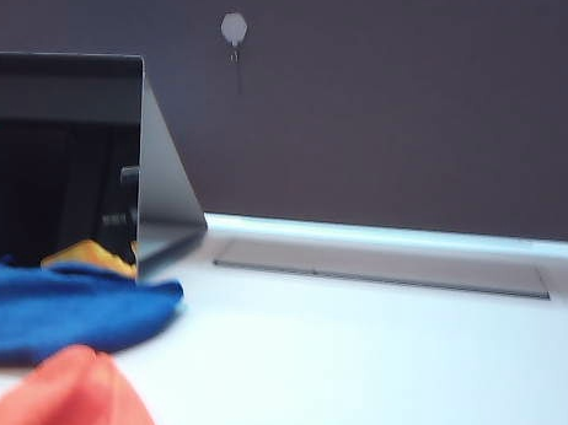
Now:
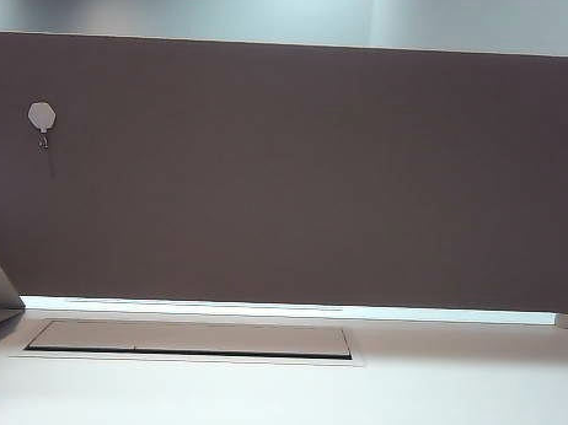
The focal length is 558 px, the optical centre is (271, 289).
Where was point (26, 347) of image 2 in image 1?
[213, 262]
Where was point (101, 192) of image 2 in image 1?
[287, 109]
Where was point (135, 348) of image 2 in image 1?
[315, 271]
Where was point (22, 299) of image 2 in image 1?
[205, 216]
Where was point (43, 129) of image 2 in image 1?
[234, 42]
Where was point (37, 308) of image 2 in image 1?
[218, 226]
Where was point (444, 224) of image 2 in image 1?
out of view
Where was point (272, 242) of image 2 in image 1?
[464, 166]
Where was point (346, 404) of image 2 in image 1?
[552, 346]
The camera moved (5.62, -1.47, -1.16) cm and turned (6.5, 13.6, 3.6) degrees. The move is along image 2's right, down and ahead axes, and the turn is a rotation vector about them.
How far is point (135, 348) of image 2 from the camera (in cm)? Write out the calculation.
Same point in image 1: (315, 271)
Lens distortion: small
Without the rotation = (315, 271) rotated by (-6.5, -13.6, -3.6) degrees = (182, 336)
Parallax in x = 182 - 135 = 47 px
Pixels from centre = 182 - 271 = -89 px
Depth = (focal length × move right - pixels from centre × move ahead) / parallax = (558 × 5.62 - (-89) × (-1.16)) / 47 = (3135.96 - 103.24) / 47 = 3032.72 / 47 = 64.5 cm
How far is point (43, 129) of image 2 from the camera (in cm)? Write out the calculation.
Same point in image 1: (234, 42)
Lens distortion: small
Without the rotation = (234, 42) rotated by (-6.5, -13.6, -3.6) degrees = (87, 112)
Parallax in x = 87 - 43 = 44 px
Pixels from centre = 87 - 271 = -184 px
Depth = (focal length × move right - pixels from centre × move ahead) / parallax = (558 × 5.62 - (-184) × (-1.16)) / 44 = (3135.96 - 213.44) / 44 = 2922.52 / 44 = 66.4 cm
